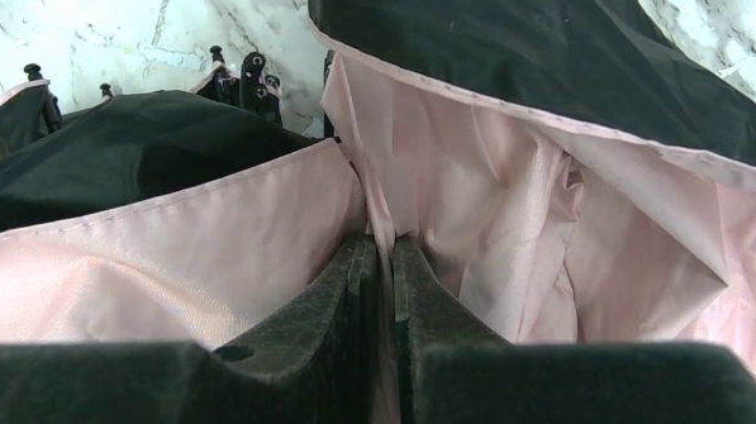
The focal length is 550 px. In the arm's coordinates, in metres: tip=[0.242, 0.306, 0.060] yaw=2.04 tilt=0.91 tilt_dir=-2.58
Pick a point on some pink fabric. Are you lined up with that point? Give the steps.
Pink fabric: pixel (604, 237)
Going straight down, the gripper lands at: (405, 235)
Gap right in the image ≈ 0.056 m
Gap up in the image ≈ 0.004 m
Image right, in the arm's axes = (cos(yaw), sin(yaw)) = (cos(2.04), sin(2.04)) = (-0.452, 0.892)
Image up, in the arm's axes = (-sin(yaw), cos(yaw)) = (-0.892, -0.452)
Move = gap right × image right + gap up × image up = 0.056 × (-0.452, 0.892) + 0.004 × (-0.892, -0.452) = (-0.029, 0.048) m
Goal = tip + move = (0.242, 0.306) + (-0.029, 0.048) = (0.213, 0.354) m
Length of the move = √((-0.029)² + 0.048²) = 0.056 m
Lined up (within 0.02 m)? 0.056 ≥ 0.02, so no
